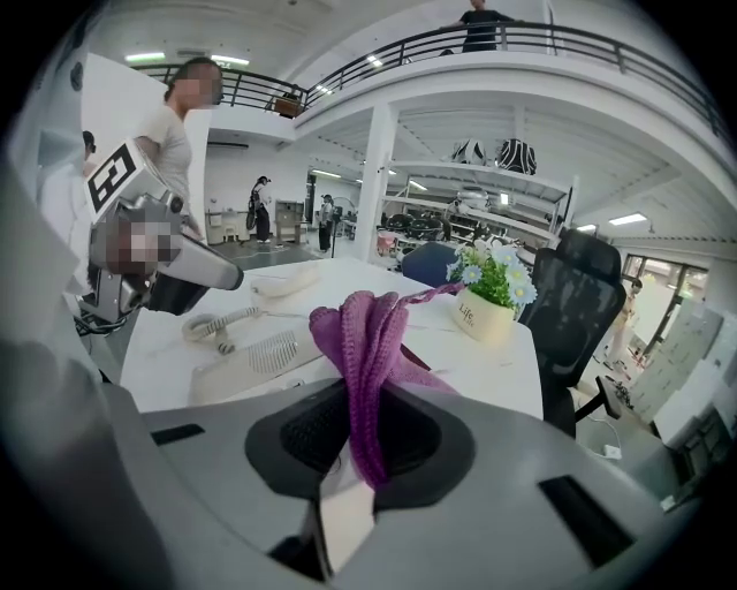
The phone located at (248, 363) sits 7 inches from the camera.
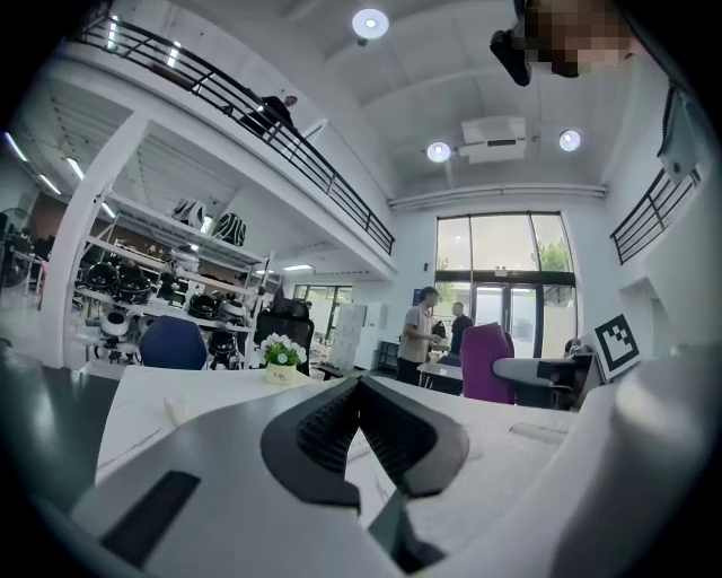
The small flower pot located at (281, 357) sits 22 inches from the camera.
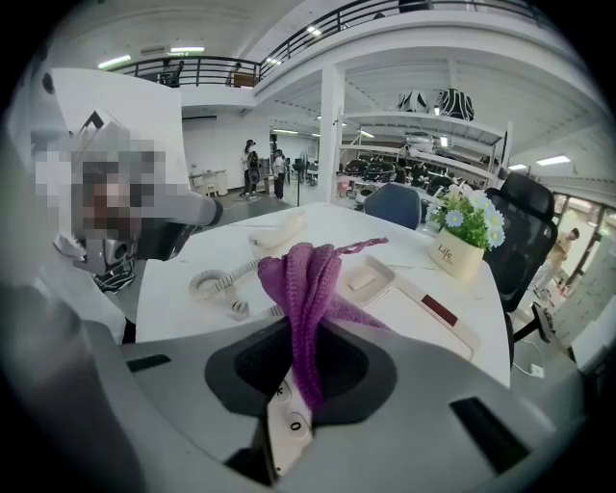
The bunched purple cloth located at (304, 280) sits 4 inches from the camera.
